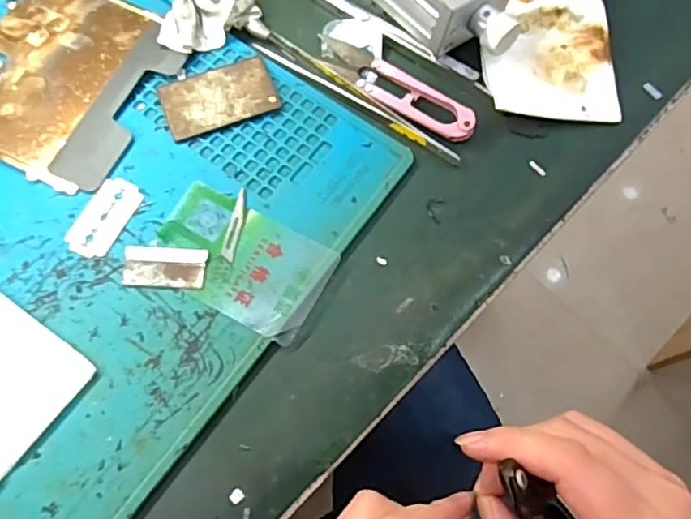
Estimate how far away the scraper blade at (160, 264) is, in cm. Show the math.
Edges: (124, 265), (205, 269)
True size ≈ 3.9 cm
Size in pixels = √((205 - 124)² + (269 - 265)²) = 81 px
Focal length ≈ 590 px
Depth = focal length · true size / size in pixels = 590 · 3.9 / 81 = 28.4 cm
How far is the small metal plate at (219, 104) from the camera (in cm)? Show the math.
Edges: (165, 116), (272, 81)
True size ≈ 6.2 cm
Size in pixels = √((272 - 165)² + (116 - 81)²) = 113 px
Depth = focal length · true size / size in pixels = 590 · 6.2 / 113 = 32.4 cm
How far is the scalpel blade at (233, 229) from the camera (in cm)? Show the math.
Edges: (245, 191), (225, 259)
True size ≈ 3.6 cm
Size in pixels = √((245 - 225)² + (259 - 191)²) = 71 px
Depth = focal length · true size / size in pixels = 590 · 3.6 / 71 = 29.9 cm
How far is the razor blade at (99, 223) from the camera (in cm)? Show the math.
Edges: (128, 181), (77, 254)
True size ≈ 4.5 cm
Size in pixels = √((128 - 77)² + (254 - 181)²) = 89 px
Depth = focal length · true size / size in pixels = 590 · 4.5 / 89 = 29.8 cm
